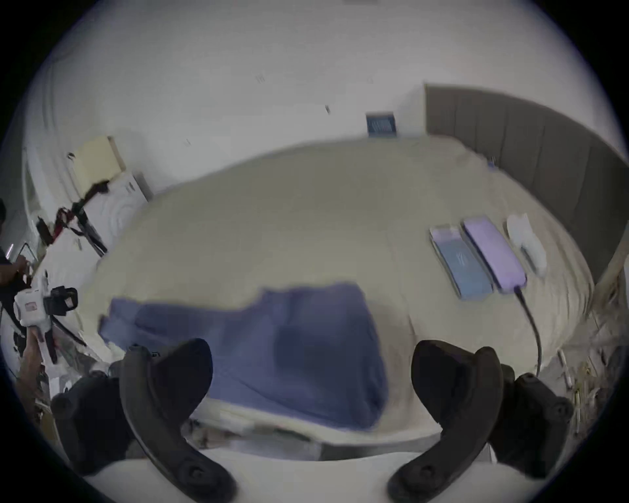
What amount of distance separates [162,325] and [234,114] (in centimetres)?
117.1

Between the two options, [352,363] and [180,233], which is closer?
[352,363]

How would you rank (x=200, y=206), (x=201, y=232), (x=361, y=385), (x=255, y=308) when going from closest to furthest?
(x=361, y=385), (x=255, y=308), (x=201, y=232), (x=200, y=206)

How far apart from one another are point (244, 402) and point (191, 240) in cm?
44.0

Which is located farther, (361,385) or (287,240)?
(287,240)

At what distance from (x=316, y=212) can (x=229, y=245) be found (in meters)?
0.213

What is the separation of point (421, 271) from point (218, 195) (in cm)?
71.6

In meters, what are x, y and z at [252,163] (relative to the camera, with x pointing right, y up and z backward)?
(-0.335, 0.476, -0.893)

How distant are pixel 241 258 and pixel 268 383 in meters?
0.243

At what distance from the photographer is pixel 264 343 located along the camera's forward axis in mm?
232

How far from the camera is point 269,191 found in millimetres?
548

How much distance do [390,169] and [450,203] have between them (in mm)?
220

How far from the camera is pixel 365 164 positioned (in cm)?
55.5

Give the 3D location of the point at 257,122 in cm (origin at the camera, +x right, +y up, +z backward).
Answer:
(-34.8, 78.4, -92.3)

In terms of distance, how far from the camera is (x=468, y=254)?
254mm

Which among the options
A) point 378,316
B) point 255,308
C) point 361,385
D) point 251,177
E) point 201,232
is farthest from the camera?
point 251,177

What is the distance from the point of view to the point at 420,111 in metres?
0.810

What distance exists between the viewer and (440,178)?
40.7 centimetres

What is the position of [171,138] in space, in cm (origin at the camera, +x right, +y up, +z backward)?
(-103.4, 81.8, -91.4)

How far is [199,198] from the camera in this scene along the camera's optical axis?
693 millimetres

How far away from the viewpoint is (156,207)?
0.872m

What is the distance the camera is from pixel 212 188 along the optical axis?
0.744 m
